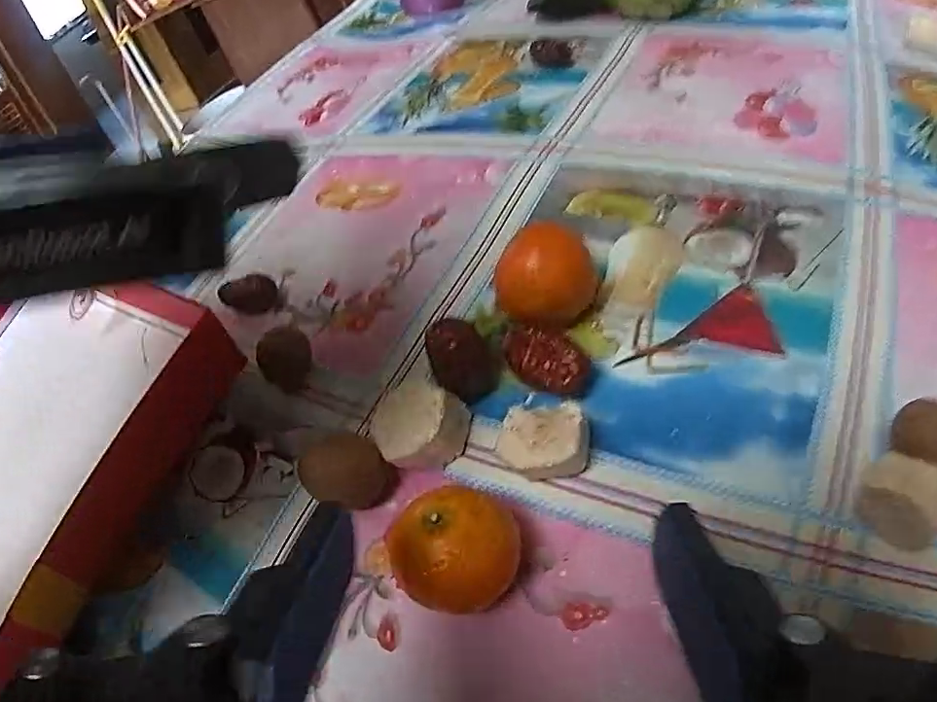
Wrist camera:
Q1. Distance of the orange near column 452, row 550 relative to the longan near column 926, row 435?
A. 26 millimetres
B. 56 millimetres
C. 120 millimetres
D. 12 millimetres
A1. C

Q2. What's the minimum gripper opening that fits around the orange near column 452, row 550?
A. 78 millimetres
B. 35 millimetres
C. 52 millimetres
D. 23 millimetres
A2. B

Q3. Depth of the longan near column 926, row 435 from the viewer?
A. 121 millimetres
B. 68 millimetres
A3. A

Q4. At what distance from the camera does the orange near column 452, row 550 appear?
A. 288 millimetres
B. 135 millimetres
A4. B

